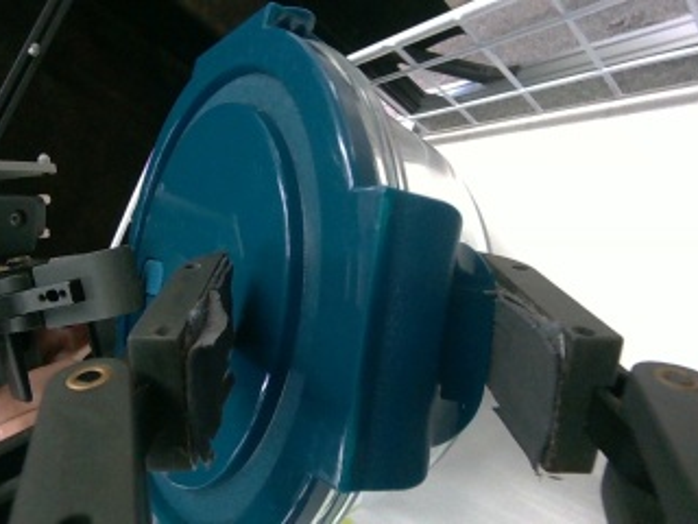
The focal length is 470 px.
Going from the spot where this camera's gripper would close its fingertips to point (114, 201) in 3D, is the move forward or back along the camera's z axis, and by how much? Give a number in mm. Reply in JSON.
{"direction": "forward", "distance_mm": 1004}

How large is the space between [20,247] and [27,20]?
102.1cm

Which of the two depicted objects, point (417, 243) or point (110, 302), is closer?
point (417, 243)

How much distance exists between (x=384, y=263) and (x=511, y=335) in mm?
27

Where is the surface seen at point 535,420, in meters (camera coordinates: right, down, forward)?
(0.029, 0.025, 0.076)

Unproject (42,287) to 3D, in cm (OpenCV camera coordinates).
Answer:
(-10.5, 0.9, 15.3)

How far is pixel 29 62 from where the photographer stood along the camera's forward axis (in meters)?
0.927

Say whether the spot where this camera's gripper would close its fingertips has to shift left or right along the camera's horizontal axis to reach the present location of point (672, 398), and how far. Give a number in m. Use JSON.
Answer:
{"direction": "right", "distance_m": 0.041}

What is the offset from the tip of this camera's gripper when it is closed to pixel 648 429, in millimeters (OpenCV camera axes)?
(36, 11, -54)

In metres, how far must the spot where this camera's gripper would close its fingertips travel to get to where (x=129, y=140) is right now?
1.193

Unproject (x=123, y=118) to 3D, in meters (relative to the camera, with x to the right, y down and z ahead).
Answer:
(-0.553, -0.350, 1.115)

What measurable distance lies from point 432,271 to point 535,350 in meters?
0.020

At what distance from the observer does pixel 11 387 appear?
7.00 inches

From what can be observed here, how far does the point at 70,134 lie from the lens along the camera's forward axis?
1022 mm

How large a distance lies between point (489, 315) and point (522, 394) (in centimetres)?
1.5

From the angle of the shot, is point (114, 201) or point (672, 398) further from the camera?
point (114, 201)

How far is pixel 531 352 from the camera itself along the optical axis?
77 mm

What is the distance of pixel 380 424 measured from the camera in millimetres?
76

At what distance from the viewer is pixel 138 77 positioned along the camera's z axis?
1.139m

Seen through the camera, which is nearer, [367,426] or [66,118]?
[367,426]

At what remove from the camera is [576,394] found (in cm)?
7.1

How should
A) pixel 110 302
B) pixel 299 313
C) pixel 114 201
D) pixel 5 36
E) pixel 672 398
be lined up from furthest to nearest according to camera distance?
pixel 114 201
pixel 5 36
pixel 110 302
pixel 299 313
pixel 672 398

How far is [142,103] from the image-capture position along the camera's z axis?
115.1 cm

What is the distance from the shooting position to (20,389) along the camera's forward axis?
0.176 m

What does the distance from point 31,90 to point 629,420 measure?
1205 mm

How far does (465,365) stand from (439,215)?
31 millimetres

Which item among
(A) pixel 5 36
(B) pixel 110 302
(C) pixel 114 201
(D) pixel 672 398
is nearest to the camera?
(D) pixel 672 398
